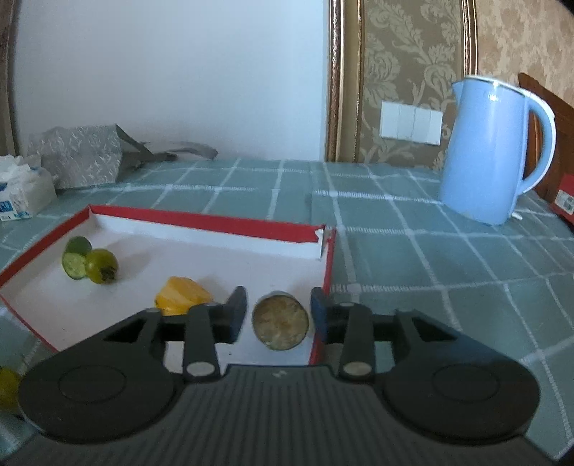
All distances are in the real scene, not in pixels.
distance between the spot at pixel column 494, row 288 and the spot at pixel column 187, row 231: 341 millimeters.
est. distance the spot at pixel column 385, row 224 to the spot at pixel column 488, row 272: 149 millimeters.
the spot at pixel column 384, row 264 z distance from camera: 257 millimeters.
